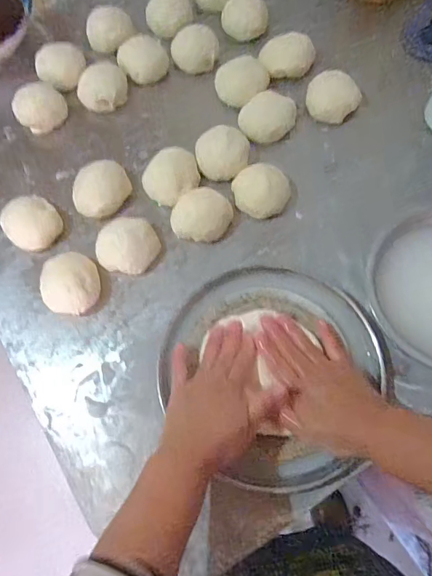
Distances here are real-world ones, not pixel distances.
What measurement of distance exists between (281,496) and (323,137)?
17.76 inches

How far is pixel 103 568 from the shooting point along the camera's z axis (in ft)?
0.945

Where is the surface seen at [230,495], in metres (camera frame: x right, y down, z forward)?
(0.015, 0.216, 0.459)

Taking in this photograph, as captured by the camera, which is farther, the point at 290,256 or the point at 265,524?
the point at 290,256

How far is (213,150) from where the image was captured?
567mm

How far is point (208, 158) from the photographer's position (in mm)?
571

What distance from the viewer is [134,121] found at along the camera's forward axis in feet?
2.037

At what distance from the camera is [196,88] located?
639mm

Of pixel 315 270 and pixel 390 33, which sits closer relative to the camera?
pixel 315 270

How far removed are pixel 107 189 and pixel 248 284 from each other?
21.7 cm

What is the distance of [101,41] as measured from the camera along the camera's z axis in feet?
2.153

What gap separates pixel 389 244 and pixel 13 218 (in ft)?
1.491

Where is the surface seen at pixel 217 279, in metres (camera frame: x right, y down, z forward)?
(0.002, -0.010, 0.526)

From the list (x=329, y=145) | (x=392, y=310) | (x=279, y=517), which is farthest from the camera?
(x=329, y=145)

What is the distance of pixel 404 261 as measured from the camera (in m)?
0.512

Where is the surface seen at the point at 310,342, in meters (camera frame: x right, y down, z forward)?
(0.103, 0.060, 0.484)

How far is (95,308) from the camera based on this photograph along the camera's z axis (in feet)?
1.726

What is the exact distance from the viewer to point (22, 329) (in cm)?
52.6

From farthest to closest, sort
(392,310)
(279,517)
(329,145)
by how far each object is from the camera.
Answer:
(329,145) → (392,310) → (279,517)

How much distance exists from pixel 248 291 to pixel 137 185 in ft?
0.697

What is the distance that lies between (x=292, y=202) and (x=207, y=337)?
214 millimetres

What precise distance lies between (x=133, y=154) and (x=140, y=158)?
0.038ft

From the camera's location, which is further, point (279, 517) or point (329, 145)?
point (329, 145)
